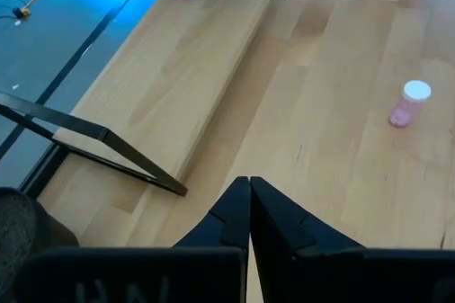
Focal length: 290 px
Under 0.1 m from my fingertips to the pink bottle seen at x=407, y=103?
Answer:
no
